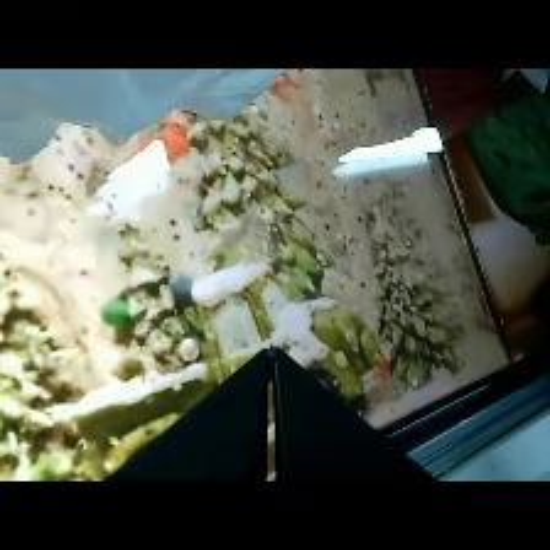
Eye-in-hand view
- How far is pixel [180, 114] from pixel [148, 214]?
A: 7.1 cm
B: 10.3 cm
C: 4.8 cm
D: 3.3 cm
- B
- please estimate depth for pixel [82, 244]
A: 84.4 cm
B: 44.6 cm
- B
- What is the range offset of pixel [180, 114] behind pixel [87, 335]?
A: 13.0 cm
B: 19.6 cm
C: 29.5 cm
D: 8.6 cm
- D
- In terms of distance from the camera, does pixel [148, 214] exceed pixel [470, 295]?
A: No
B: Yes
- A
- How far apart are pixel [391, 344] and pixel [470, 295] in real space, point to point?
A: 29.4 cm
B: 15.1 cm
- B
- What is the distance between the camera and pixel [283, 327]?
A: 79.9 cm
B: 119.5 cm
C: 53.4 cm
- C
